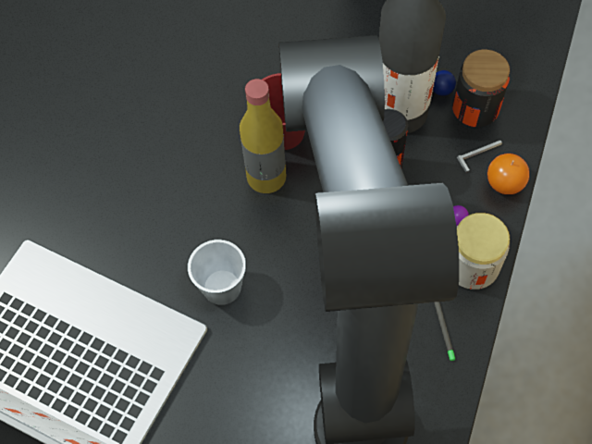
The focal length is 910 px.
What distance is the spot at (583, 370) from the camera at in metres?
2.1
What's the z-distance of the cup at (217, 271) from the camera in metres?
1.3
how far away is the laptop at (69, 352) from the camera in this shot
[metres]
1.3
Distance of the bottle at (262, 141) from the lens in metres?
1.3
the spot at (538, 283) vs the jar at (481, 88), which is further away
spot at (538, 283)
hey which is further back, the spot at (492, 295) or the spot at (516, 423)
spot at (516, 423)
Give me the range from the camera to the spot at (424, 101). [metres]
1.4
